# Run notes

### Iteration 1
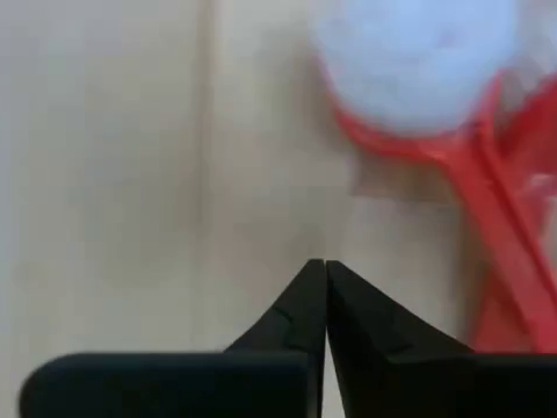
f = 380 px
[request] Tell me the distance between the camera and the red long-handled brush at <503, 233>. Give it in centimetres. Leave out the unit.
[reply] 11.2
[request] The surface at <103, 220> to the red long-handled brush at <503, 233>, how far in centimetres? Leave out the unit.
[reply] 12.1
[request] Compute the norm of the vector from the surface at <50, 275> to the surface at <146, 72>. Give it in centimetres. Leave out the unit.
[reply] 7.0

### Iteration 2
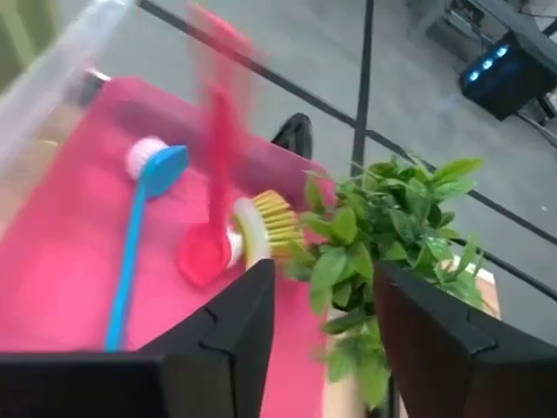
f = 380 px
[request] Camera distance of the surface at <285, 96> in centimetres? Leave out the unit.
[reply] 196.0
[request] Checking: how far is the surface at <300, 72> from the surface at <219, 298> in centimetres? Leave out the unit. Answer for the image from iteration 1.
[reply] 7.4
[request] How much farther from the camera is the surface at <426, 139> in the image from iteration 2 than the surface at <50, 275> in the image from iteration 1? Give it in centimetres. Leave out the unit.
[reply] 224.8
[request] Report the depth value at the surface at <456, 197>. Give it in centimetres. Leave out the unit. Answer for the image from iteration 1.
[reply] 12.0
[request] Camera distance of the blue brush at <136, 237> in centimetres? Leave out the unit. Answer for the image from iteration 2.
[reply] 27.2
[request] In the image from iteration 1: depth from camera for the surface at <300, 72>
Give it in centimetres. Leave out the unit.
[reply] 10.8
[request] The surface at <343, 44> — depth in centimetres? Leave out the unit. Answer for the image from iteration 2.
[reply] 250.1
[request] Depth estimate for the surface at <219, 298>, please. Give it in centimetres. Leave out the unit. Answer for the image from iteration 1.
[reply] 12.3
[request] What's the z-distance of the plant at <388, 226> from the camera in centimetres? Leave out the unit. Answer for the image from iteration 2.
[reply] 23.4
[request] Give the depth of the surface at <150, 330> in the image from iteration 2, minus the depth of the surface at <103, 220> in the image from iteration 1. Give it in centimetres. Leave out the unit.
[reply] 13.7
